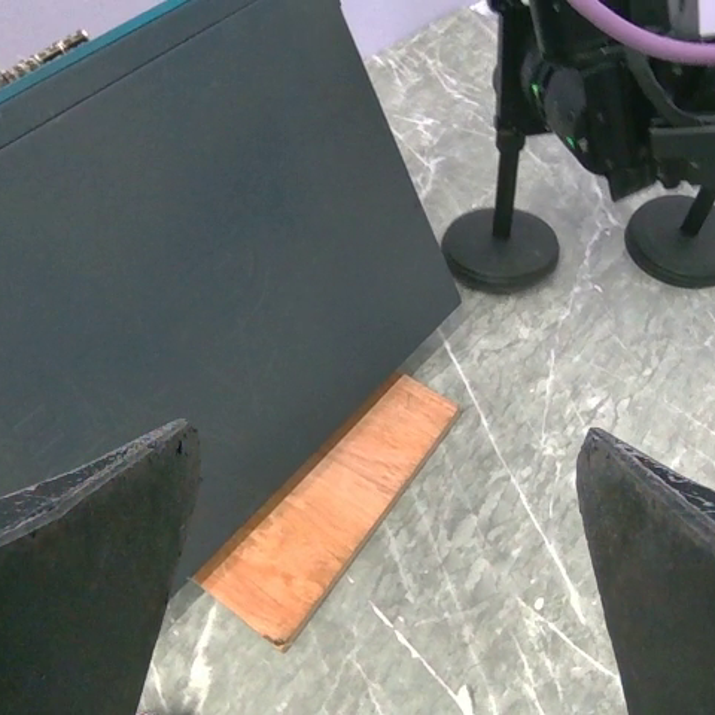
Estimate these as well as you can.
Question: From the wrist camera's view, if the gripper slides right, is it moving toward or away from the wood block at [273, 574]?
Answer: Away from.

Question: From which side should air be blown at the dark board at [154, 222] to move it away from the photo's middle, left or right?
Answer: Right.

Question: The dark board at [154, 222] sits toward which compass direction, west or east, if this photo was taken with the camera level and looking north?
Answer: West.

